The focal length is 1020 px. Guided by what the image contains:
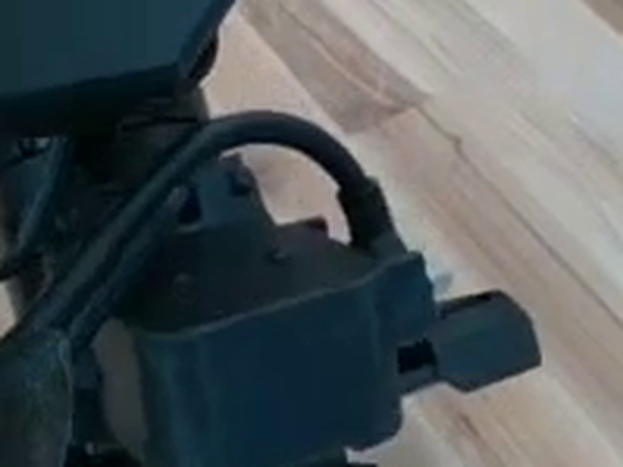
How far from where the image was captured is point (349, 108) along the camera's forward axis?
15.89 inches

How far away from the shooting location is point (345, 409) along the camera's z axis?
0.188 metres

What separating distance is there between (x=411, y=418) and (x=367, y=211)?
130 mm

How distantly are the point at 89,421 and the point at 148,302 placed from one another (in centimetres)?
3.6

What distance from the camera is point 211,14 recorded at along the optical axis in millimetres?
155

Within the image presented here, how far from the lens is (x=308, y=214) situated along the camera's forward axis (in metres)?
0.371

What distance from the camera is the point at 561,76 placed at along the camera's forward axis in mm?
415

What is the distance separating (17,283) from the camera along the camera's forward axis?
22.9cm

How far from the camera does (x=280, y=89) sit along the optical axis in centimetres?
40.9

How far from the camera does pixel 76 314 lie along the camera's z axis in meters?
0.191

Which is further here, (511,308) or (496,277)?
(496,277)

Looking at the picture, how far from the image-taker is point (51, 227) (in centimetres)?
21.5

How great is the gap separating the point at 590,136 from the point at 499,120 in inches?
1.40

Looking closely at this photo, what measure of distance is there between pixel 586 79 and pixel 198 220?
24.2cm

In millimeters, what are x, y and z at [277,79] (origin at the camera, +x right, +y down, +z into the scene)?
(-14, -63, 413)

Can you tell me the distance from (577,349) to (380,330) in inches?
6.61

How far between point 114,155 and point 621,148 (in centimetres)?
23.9

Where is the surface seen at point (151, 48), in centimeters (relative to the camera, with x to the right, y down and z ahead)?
(-2.4, -2.8, 15.2)

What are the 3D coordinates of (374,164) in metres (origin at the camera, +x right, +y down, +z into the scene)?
(0.024, -0.026, 0.385)
